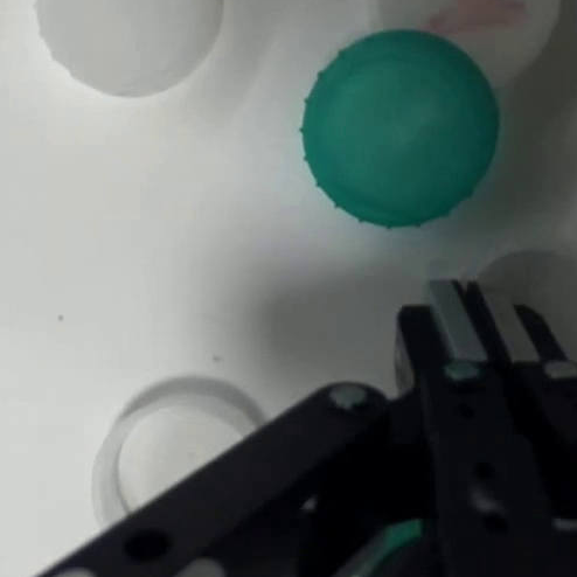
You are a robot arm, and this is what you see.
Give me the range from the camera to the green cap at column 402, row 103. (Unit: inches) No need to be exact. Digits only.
6
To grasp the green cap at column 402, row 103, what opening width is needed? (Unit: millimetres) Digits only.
39
